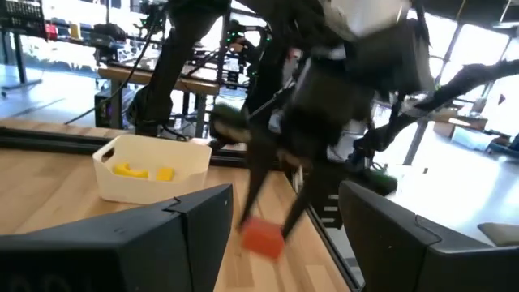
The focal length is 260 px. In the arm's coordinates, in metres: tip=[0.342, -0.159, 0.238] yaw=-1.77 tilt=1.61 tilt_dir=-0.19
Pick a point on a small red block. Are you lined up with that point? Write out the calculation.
Small red block: at (262, 238)
Going straight down, the gripper lands: below the image
Gap right in the image ≈ 0.006 m
Gap up in the image ≈ 0.073 m
Image right, in the arm's axes = (cos(yaw), sin(yaw)) = (cos(-1.77), sin(-1.77)) = (-0.198, -0.980)
Image up, in the arm's axes = (-sin(yaw), cos(yaw)) = (0.980, -0.198)
Move = gap right · image right + gap up · image up = 0.006 · (-0.198, -0.980) + 0.073 · (0.980, -0.198) = (0.070, -0.020) m
Target = tip + move = (0.342, -0.159) + (0.070, -0.020) = (0.412, -0.179) m
Distance to move = √(0.070² + (-0.020)²) = 0.073 m
Lined up (within 0.02 m)? 0.073 ≥ 0.02, so no
